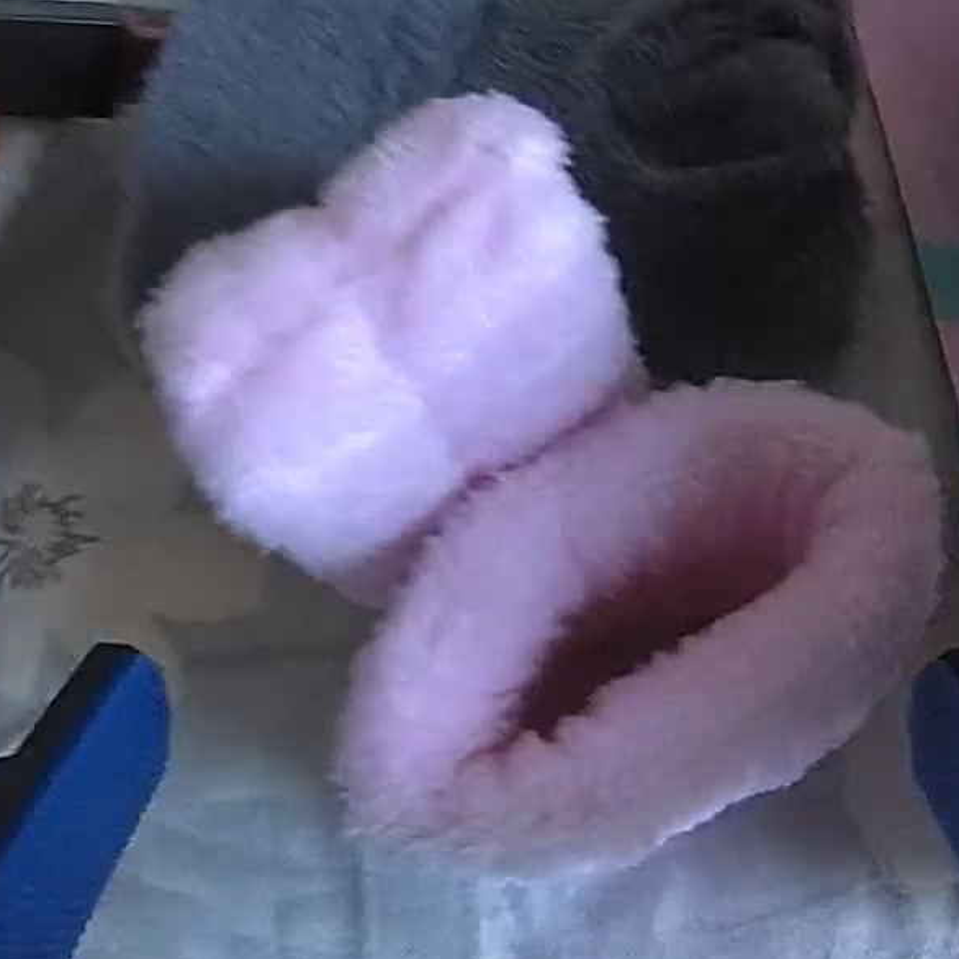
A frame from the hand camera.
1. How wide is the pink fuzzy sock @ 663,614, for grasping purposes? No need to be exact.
The real-world width of the pink fuzzy sock @ 663,614 is close to 0.04 m.
